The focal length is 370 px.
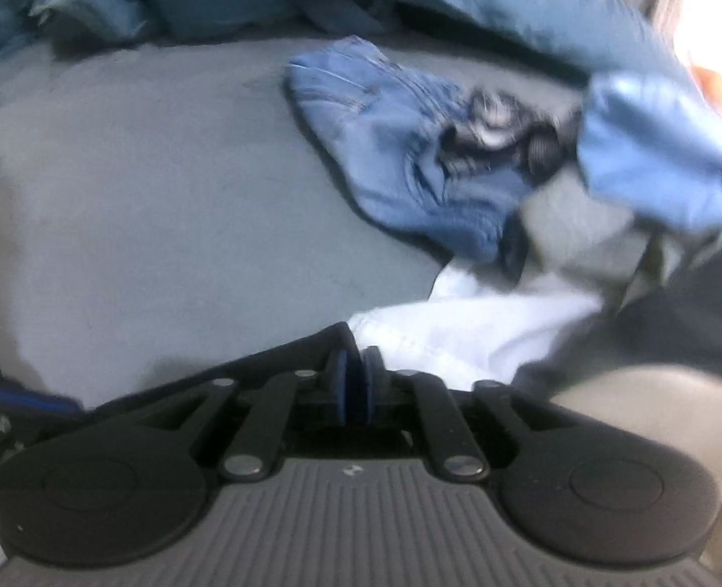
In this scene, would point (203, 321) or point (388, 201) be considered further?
point (388, 201)

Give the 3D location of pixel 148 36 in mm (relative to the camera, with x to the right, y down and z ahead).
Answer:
(-267, -324, 330)

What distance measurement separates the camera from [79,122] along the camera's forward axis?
229mm

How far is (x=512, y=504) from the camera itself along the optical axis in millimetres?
50

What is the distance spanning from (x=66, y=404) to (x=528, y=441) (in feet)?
0.553

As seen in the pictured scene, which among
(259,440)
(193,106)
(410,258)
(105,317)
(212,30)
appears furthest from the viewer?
(212,30)

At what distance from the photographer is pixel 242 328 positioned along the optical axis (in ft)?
0.522

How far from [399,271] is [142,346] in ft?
0.431

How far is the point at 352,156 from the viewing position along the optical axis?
0.707 ft

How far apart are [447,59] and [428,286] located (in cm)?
37.8

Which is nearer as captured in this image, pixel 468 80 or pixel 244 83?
pixel 244 83

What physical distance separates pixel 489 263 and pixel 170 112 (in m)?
0.267

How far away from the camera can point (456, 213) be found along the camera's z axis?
0.657 feet

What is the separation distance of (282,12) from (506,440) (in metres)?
0.475

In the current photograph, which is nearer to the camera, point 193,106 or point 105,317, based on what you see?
point 105,317

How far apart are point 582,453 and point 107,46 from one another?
575 millimetres

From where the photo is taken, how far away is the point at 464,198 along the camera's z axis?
20.6cm

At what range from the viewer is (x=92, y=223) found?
174 millimetres

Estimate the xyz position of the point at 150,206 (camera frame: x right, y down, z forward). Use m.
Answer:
(-0.123, -0.051, 0.189)

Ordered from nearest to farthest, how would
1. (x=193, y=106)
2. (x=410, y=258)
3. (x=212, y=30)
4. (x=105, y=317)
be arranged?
(x=105, y=317) → (x=410, y=258) → (x=193, y=106) → (x=212, y=30)

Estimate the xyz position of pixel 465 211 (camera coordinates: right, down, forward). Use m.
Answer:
(0.059, -0.046, 0.202)

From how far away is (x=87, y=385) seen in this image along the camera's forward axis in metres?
0.126

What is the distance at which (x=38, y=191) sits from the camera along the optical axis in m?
0.179
